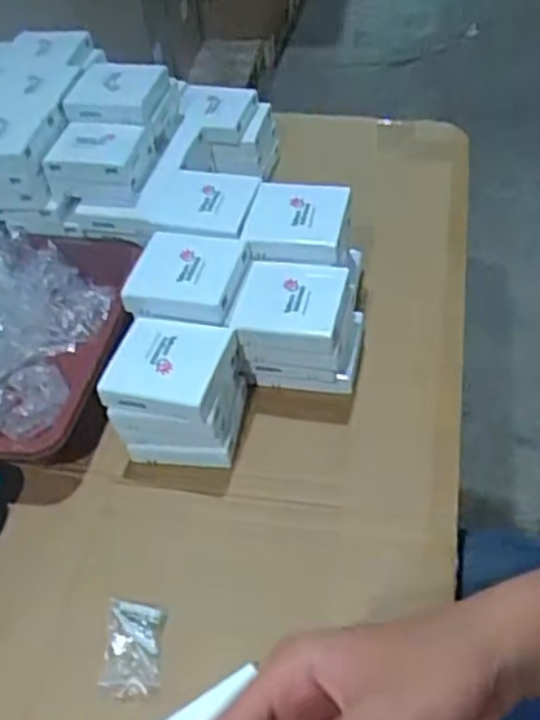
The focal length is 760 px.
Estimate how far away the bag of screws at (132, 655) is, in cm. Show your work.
Edge pixels: (141, 603), (126, 699)
Real size ~ 6.6 cm
Size in the image = sqrt((141 - 126)**2 + (699 - 603)**2) = 97 px
Distance from the camera = focal length * real size / size in the image = 760 * 6.6 / 97 = 51.7 cm
